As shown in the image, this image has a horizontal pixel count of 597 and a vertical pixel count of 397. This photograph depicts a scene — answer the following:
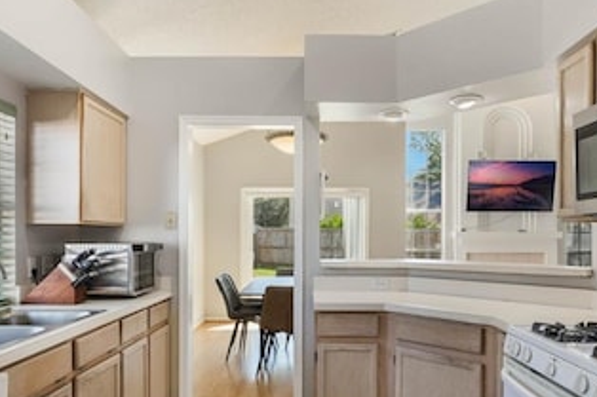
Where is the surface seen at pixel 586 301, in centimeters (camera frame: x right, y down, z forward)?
(134, 48, 226)

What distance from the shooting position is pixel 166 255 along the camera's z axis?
10.9 ft

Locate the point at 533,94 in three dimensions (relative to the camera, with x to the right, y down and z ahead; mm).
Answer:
(1297, -562, 2789)

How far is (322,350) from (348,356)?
14 cm

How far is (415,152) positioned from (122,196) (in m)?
3.62

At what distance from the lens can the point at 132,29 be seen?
3480 mm

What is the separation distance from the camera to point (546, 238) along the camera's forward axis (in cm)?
480

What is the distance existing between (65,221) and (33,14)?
105cm

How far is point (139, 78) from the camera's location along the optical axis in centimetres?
344

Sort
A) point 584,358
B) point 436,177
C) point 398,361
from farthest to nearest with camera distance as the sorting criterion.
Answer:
1. point 436,177
2. point 398,361
3. point 584,358

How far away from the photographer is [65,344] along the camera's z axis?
1926 millimetres

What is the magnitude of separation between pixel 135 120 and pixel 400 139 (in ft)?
13.1

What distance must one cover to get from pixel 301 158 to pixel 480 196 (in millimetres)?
2439

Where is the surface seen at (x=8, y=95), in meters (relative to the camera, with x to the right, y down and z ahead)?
(-1.49, -0.51, 2.75)

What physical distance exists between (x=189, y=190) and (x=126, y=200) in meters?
0.40

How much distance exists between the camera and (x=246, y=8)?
11.3ft

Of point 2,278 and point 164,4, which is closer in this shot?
point 2,278

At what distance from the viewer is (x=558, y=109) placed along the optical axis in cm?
226

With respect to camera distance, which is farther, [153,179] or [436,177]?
[436,177]

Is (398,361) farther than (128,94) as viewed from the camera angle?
No

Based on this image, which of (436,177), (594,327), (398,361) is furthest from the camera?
(436,177)

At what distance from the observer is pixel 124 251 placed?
2854 mm

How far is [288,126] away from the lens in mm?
3369
